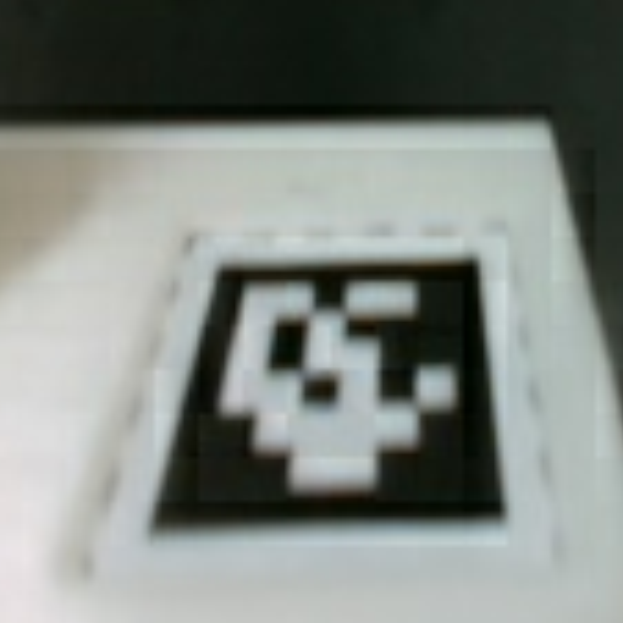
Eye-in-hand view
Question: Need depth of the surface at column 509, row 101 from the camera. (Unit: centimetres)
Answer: 12.9 cm

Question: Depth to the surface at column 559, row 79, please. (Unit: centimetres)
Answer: 12.8 cm

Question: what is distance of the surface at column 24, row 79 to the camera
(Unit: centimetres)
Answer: 13.7 cm

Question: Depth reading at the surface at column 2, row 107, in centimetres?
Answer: 13.8 cm

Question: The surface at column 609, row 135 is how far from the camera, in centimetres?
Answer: 12.9 cm

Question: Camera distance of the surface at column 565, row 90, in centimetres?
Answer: 12.8 cm

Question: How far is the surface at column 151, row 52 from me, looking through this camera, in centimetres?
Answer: 13.4 cm

